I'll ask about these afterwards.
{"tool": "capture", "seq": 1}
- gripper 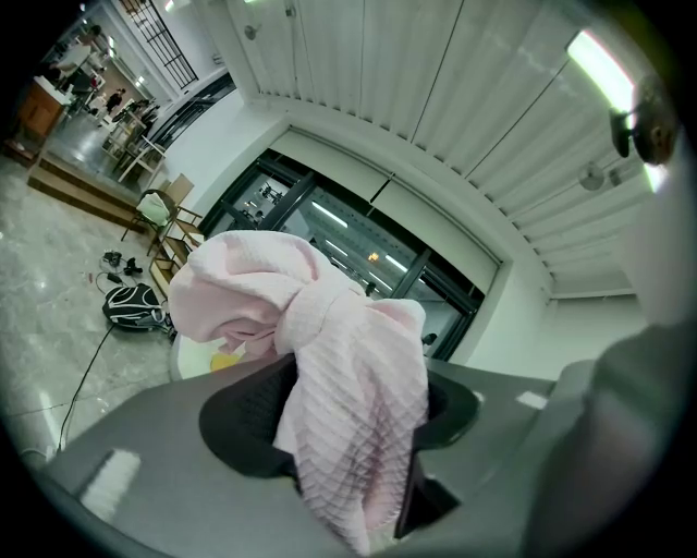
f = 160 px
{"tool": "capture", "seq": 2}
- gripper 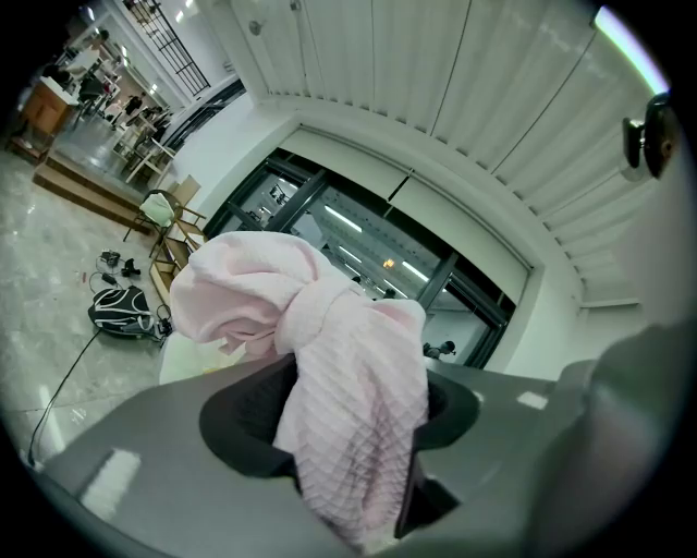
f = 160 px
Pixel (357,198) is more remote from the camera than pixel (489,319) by 1.6 ft.
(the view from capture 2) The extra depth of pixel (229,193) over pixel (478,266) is 1.3 ft.
